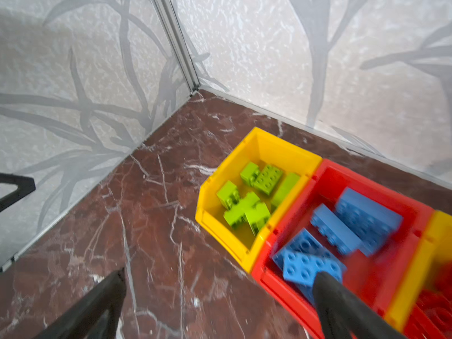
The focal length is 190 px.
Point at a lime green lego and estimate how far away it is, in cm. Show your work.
Pixel: (267, 179)
Opposite edges: (261, 190), (275, 166)
Apparent span = √((275 − 261)² + (190 − 166)²) = 28 px
Physical span ≈ 5.0 cm
Distance from the camera = focal length × physical span ÷ apparent span = 190 × 5.0 ÷ 28 = 33.9 cm
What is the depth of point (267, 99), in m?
0.466
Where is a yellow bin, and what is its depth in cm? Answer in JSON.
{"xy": [262, 149], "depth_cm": 35.6}
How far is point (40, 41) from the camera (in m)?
0.375
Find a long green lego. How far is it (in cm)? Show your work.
Pixel: (233, 215)
Opposite edges: (227, 222), (258, 197)
Apparent span = √((258 − 227)² + (222 − 197)²) = 40 px
Physical span ≈ 6.4 cm
Distance from the camera = focal length × physical span ÷ apparent span = 190 × 6.4 ÷ 40 = 30.4 cm
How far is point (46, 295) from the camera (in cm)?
36.9
